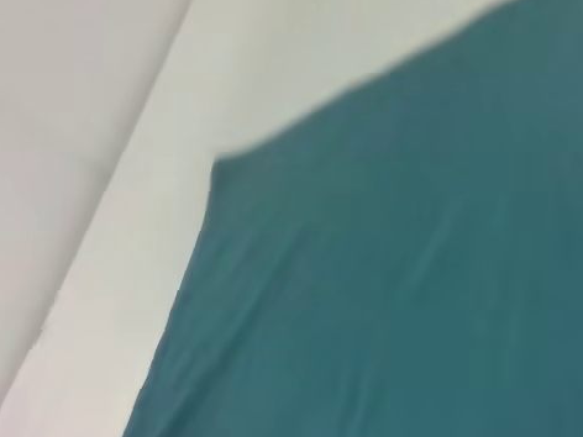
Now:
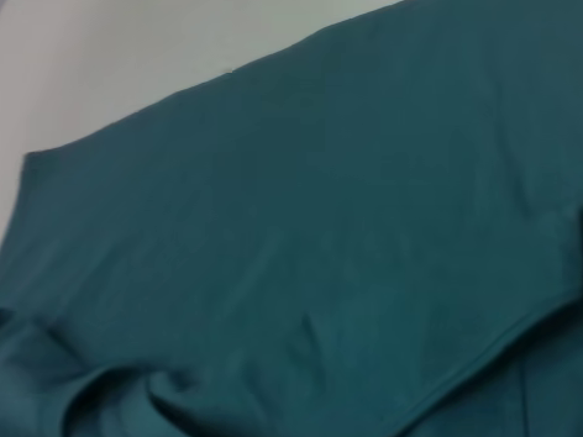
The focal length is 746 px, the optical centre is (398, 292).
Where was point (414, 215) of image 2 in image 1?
out of view
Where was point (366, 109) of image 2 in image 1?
[535, 67]
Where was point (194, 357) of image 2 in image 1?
[383, 316]
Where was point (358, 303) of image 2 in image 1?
[542, 252]
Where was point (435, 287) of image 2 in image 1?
out of view
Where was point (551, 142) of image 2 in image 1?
out of view
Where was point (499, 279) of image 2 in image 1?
out of view
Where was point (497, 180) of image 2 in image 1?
out of view
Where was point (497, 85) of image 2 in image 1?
out of view
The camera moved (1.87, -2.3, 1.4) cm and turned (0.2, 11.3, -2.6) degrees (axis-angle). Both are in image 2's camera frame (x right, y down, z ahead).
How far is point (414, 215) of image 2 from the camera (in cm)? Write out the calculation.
In image 1: out of view, so can't triangulate
Depth by eye ~ 40.0 cm
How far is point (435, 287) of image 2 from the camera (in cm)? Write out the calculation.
In image 1: out of view, so can't triangulate
Depth by eye ~ 36.6 cm
